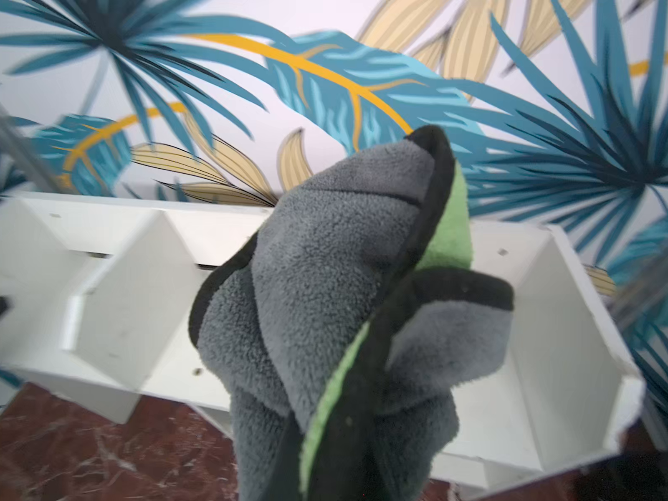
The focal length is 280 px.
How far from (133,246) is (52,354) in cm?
17.4

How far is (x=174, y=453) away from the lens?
0.464 metres

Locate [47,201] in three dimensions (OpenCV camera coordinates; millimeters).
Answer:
(-331, -52, 317)

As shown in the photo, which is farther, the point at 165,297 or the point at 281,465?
the point at 165,297

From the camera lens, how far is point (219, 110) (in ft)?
1.485

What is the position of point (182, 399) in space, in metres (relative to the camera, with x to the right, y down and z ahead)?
(-0.150, 0.137, 0.276)

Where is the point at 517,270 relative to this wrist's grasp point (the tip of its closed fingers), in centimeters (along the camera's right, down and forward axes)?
(17.5, -3.2, 17.4)

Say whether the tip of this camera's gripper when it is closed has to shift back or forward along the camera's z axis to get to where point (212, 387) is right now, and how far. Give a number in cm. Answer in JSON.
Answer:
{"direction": "forward", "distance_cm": 18.6}

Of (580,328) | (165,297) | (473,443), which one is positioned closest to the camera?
(580,328)

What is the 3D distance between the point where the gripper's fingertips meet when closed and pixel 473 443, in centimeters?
21.5

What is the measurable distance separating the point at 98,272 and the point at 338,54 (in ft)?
1.198

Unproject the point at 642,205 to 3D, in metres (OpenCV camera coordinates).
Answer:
(0.489, -0.067, 0.452)

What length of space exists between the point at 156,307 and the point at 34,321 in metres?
0.188

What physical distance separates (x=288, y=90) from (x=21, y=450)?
720mm

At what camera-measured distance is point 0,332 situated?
31.4 centimetres

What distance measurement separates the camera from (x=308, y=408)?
66 millimetres

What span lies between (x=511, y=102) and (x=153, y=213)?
1.535 ft

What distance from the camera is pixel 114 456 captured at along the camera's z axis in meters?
0.464

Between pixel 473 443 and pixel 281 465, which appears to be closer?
pixel 281 465

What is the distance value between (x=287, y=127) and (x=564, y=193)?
46.0 cm

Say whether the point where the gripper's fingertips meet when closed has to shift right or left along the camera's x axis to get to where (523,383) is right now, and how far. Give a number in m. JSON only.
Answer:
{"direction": "right", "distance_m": 0.178}

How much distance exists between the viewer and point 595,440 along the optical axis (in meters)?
0.186

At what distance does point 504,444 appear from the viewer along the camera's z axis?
241 millimetres

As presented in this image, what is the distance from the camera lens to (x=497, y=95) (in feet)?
1.252

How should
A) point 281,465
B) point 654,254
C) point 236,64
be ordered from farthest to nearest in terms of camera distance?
point 654,254, point 236,64, point 281,465

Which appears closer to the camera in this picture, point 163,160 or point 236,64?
point 236,64

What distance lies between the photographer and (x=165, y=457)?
0.461 meters
